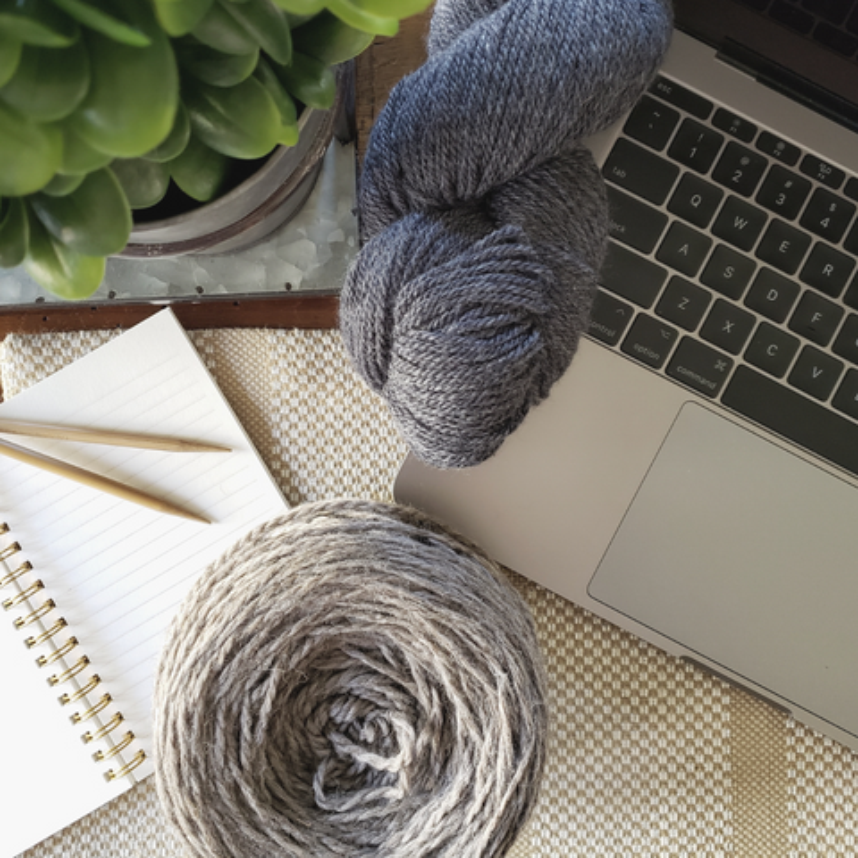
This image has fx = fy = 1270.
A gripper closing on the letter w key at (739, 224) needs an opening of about 1.7 cm.
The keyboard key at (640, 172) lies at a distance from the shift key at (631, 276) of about 3.9 cm.
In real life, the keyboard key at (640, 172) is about 2.6 cm long.
